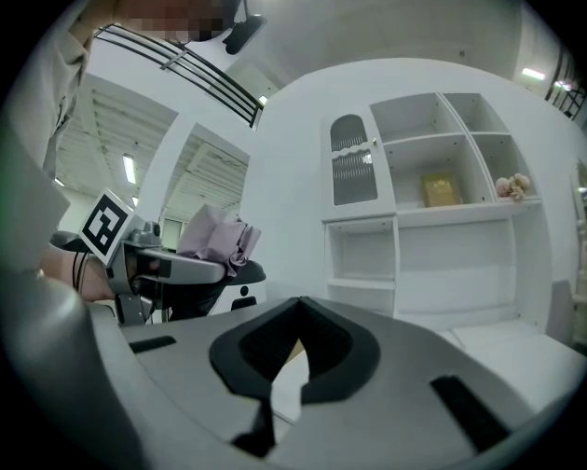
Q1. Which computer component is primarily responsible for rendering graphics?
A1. The graphics processing unit (GPU).

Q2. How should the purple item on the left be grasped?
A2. Gently, by a fold of the material.

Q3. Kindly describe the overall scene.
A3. This is a bright indoor space with white walls, viewed through a fisheye lens with the gripper in the foreground. A white shelving unit with a glazed cabinet door stands on the right, holding a yellowish item and a pale, fluffy-looking decoration. On the left are part of a person, a black-and-white square marker and a crumpled purple item, with dark railings above.

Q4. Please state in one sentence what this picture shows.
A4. The picture shows a wide-angle view past a dark gripper towards a white shelving unit, with a person and a purple fabric-like item on the left.

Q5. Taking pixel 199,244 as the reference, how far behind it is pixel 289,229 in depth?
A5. 87.2 centimeters.

